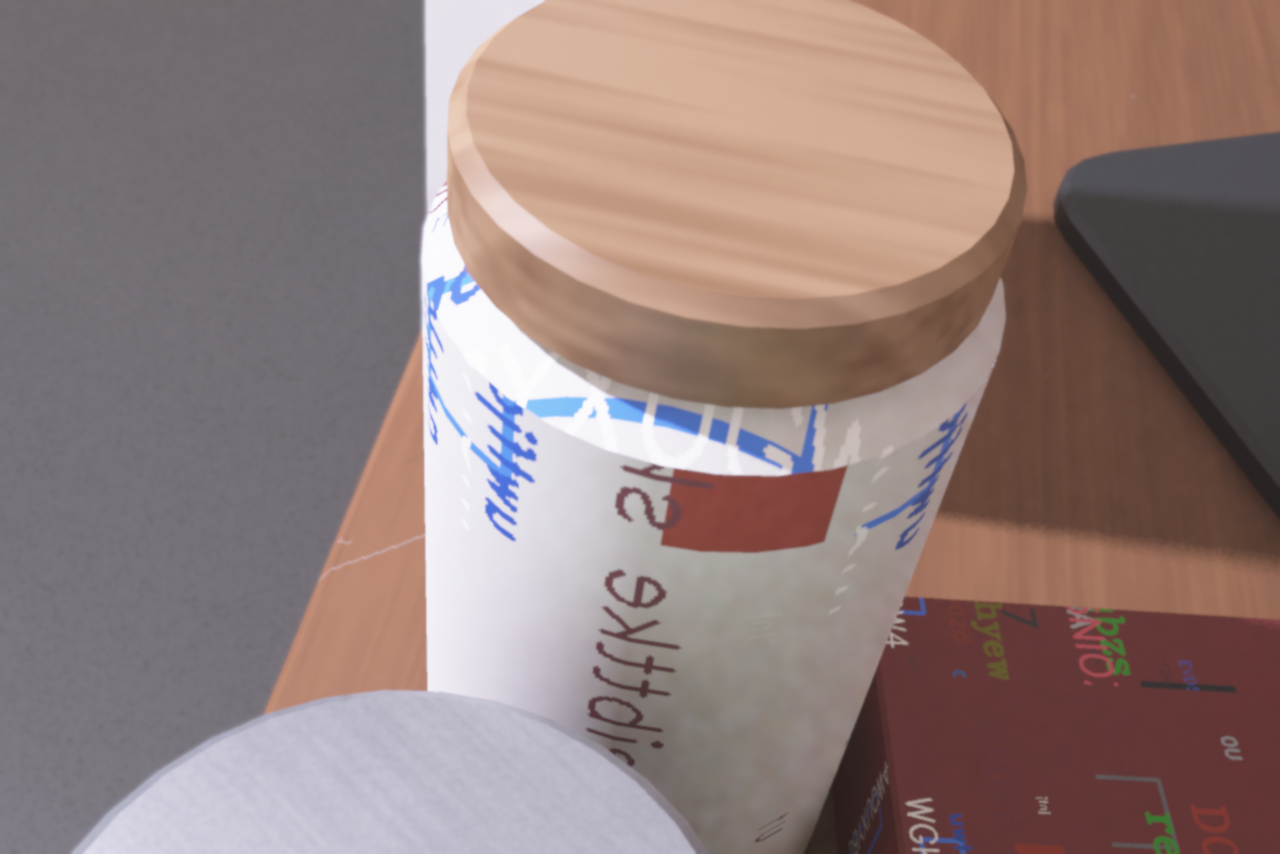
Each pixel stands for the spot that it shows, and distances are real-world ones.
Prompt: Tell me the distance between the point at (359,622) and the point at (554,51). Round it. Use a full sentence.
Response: Taking depth into account, the point at (359,622) and the point at (554,51) are 6 in apart.

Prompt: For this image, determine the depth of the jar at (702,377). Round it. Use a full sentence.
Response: The jar at (702,377) has a depth from the camera of 6 in.

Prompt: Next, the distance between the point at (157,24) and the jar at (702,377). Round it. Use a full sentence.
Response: Measured point to point, the point at (157,24) and the jar at (702,377) are 59 in apart.

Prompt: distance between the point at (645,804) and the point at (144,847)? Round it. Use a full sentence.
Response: The estimated distance from the point at (144,847) to the point at (645,804) is 2 in.

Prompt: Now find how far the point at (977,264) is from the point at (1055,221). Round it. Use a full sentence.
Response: Measured in 3D, the distance from the point at (1055,221) to the point at (977,264) is 10 in.

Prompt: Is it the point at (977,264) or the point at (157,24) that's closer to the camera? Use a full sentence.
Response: Of the point at (977,264) and the point at (157,24), the shallower in depth is the point at (977,264).

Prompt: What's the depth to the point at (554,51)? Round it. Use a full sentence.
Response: Seen from the camera, the point at (554,51) lies at a depth of 6 in.

